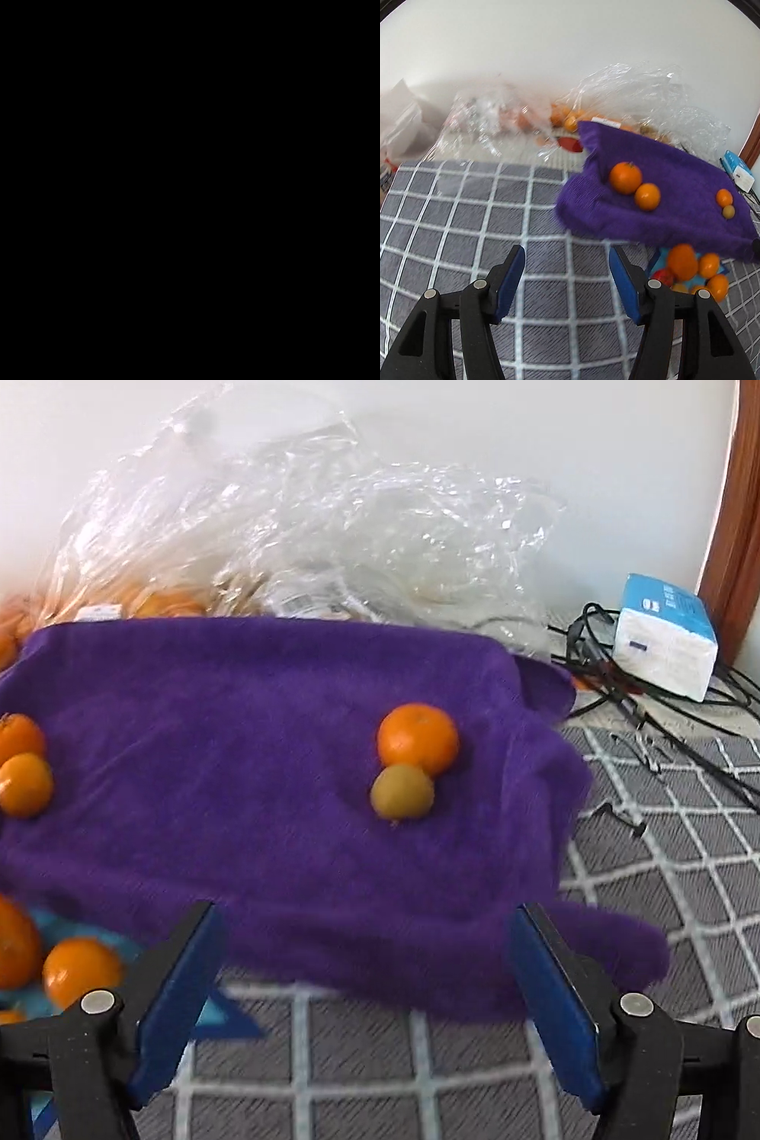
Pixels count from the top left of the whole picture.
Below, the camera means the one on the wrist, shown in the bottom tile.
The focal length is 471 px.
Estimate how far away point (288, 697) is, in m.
0.28
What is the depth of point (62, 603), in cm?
32.8
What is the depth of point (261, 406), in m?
0.30
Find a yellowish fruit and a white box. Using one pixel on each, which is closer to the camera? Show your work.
Yellowish fruit: pixel (401, 791), depth: about 20.5 cm
White box: pixel (663, 632), depth: about 29.9 cm
Compare the depths: 20.5 < 29.9
Answer: yellowish fruit
